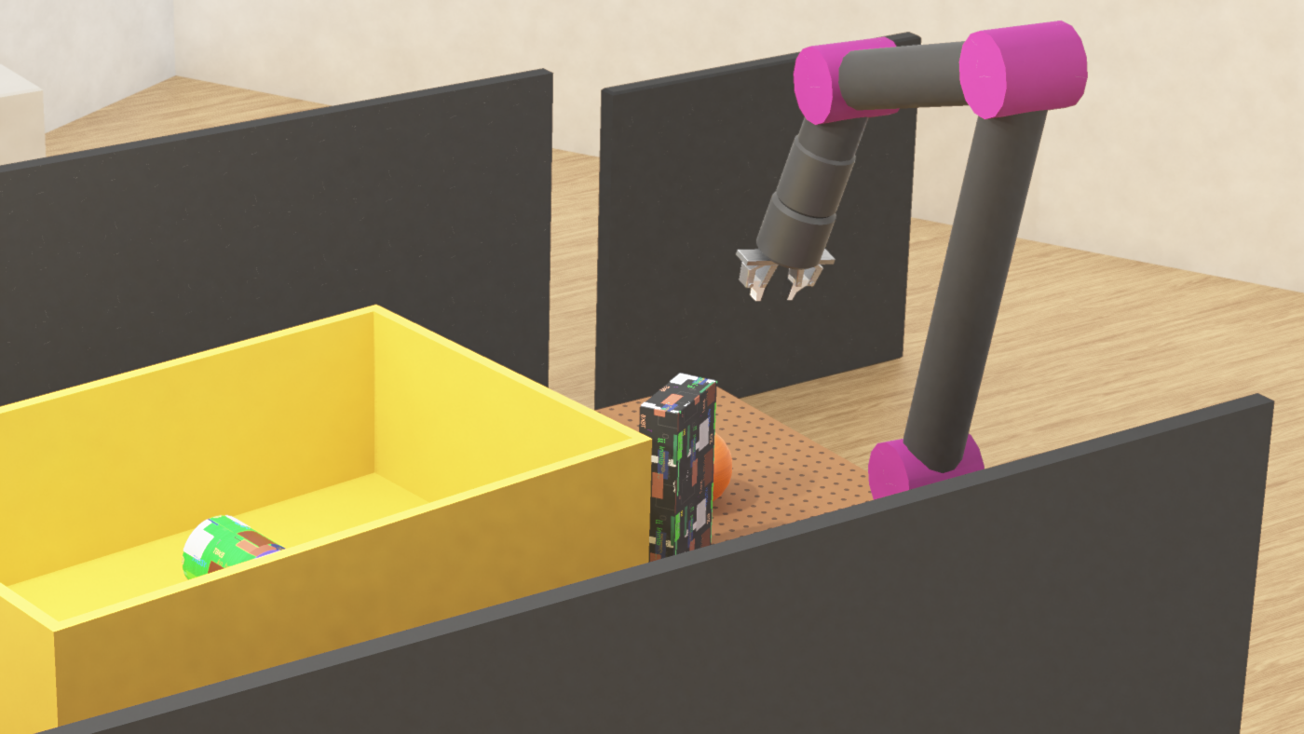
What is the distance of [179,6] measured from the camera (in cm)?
714.1

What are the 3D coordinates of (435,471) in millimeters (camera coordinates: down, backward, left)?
(98, -3173, 203)

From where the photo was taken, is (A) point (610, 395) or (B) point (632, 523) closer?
(B) point (632, 523)

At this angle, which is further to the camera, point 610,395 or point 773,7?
point 773,7

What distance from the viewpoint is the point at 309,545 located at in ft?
8.90

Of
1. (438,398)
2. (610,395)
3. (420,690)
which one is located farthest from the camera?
(610,395)

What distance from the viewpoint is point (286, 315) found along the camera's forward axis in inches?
139.69

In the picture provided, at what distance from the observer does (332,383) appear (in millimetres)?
3183

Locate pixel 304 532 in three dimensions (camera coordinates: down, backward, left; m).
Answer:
(0.153, -3.125, 0.322)

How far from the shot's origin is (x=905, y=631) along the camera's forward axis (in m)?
2.65

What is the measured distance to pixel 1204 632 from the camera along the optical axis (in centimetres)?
286.2

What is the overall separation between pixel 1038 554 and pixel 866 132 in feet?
9.68

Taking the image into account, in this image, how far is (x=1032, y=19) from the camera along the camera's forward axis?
20.490 ft

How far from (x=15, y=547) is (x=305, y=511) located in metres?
0.29

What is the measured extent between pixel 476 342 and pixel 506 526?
879mm

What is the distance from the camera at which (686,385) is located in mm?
3041

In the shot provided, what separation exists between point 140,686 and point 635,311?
2860 millimetres
